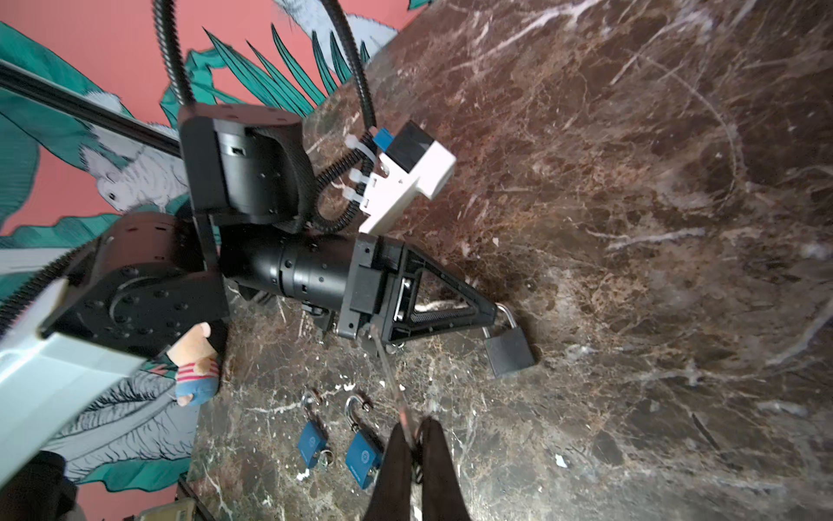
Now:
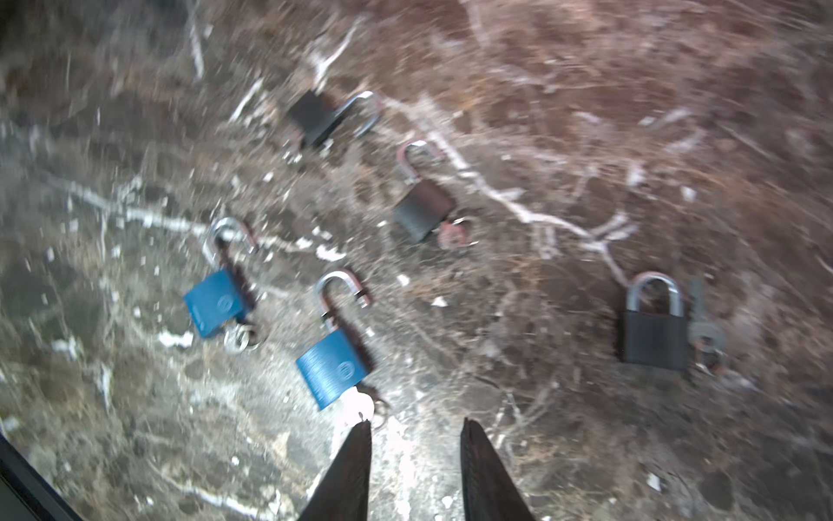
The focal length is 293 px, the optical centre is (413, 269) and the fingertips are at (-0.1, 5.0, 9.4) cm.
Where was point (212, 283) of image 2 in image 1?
[305, 432]
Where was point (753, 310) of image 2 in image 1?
[565, 292]
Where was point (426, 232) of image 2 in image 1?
[377, 350]
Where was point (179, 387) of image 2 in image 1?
[310, 506]
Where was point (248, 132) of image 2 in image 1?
[306, 338]
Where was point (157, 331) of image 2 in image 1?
[295, 473]
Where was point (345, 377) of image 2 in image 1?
[365, 460]
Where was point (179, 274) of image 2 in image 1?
[297, 434]
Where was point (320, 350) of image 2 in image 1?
[351, 449]
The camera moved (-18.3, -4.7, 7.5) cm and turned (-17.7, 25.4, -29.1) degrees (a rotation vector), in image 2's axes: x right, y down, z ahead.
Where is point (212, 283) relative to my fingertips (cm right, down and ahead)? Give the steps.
In image 1: (305, 432)
Lens distortion: small
Corrected for the turn = (305, 432) rotated by (17.7, -25.4, 29.1) degrees = (71, 242)
Disparity in x = 71 - 212 = -141 px
Pixels from centre = 71 - 413 = -342 px
Depth = (focal length * move right - pixels from centre * move ahead) / disparity = (293 * (-18.3) - (-342) * 7.5) / (-141) = (-5361.9 - (-2565)) / (-141) = -2796.9 / (-141) = 19.8 cm
Right of the camera = (x - centre x) * depth / focal length = (212 - 413) * 19.8 / 293 = -13.6 cm
Down from the camera = (y - centre y) * depth / focal length = (283 - 269) * 19.8 / 293 = 0.9 cm
From the fingertips = (right, down, depth) - fingertips = (-13.6, 0.9, 19.8) - (-0.1, 5.0, 9.4) = (-13.5, -4.1, 10.4) cm
Between the fingers? no
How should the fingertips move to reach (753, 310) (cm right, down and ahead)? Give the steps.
In image 1: (565, 292)
Lens distortion: small
Corrected for the turn = (565, 292) rotated by (17.7, -25.4, 29.1) degrees = (422, 238)
Disparity in x = 422 - 753 = -331 px
Pixels from centre = 422 - 413 = 9 px
Depth = (focal length * move right - pixels from centre * move ahead) / disparity = (293 * (-18.3) - 9 * 7.5) / (-331) = (-5361.9 - 67.5) / (-331) = -5429.4 / (-331) = 16.4 cm
Right of the camera: about 19.2 cm
Down from the camera: about 2.1 cm
From the fingertips = (right, down, depth) - fingertips = (19.2, 2.1, 16.4) - (-0.1, 5.0, 9.4) = (19.3, -2.9, 7.0) cm
Between the fingers? no
